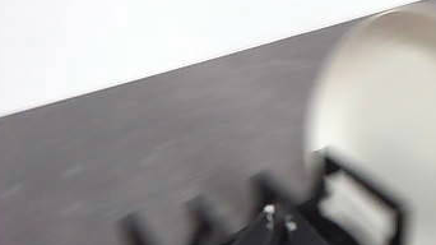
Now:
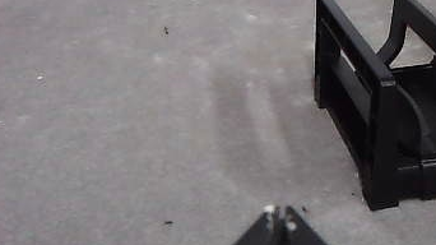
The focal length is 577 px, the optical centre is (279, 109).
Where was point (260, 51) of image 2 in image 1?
out of view
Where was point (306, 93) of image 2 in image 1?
out of view
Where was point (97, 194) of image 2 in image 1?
out of view
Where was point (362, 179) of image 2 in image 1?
out of view
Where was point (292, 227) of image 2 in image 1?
on the gripper
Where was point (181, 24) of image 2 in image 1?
[0, 235]
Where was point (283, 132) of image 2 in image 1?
out of view
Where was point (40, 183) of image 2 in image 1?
out of view
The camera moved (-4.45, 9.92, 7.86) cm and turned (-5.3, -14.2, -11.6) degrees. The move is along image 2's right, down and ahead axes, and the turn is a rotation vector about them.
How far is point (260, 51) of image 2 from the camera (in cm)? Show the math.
Match in image 1: out of view, so can't triangulate
Estimated depth ≈ 46.7 cm
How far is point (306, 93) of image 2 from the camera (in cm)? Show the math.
Match in image 1: out of view, so can't triangulate
Estimated depth ≈ 41.1 cm
